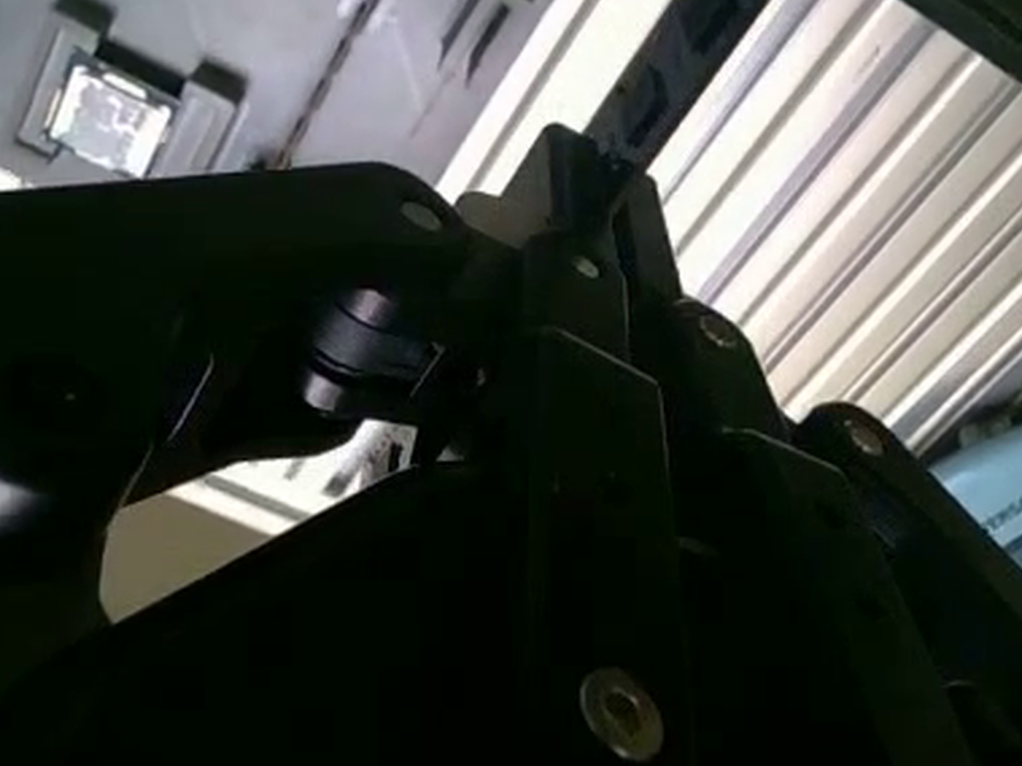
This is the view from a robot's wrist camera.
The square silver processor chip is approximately 3.5 centimetres in width.
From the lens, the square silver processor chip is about 34.9 centimetres away.
